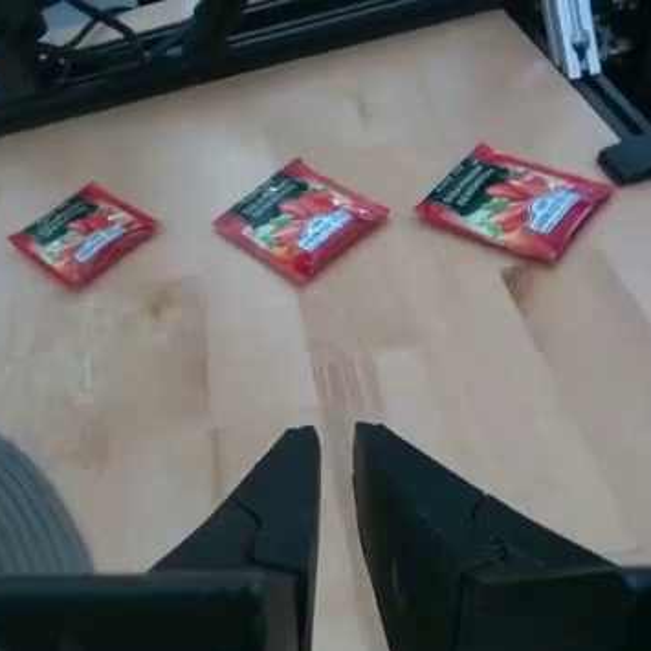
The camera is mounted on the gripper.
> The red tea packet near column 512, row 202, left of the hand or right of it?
The side of the gripper that the red tea packet near column 512, row 202 is on is the right.
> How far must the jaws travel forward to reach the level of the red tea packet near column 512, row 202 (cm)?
Depth-wise, along the approach, the red tea packet near column 512, row 202 lies in front of the fingers by 20 centimetres.
